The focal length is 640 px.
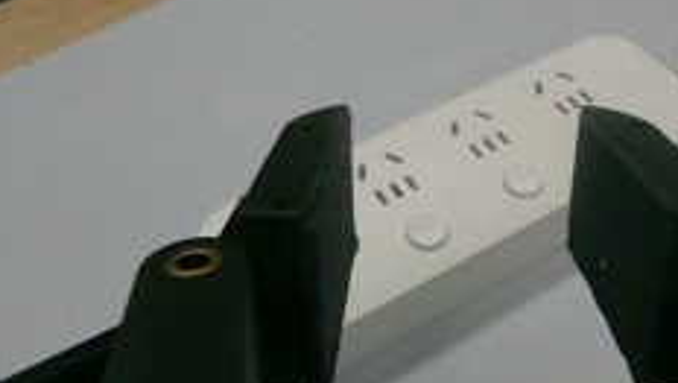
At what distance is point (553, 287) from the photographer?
236 millimetres

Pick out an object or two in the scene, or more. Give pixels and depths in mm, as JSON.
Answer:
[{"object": "strip", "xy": [489, 179], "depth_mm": 235}]

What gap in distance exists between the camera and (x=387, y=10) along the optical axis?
1.167 feet

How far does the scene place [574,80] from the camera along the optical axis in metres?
0.261

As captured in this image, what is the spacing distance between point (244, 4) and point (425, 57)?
4.56 inches

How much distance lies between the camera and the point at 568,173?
232 millimetres

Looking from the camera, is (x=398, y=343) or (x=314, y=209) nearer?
(x=314, y=209)

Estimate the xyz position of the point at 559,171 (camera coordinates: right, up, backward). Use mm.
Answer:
(84, 8, -233)

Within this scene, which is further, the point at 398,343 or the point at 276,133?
the point at 276,133

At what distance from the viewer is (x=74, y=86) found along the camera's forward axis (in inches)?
13.74

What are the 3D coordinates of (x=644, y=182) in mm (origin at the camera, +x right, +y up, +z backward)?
(41, 1, -81)

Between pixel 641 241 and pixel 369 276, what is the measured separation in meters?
0.141

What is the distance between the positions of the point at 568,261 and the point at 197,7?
0.257 metres

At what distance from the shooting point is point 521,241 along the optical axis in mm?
227

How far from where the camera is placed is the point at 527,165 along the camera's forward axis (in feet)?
0.777

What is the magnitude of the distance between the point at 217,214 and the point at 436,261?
8.4cm

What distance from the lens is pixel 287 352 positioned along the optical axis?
0.088 m

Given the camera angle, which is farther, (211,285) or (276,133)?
(276,133)
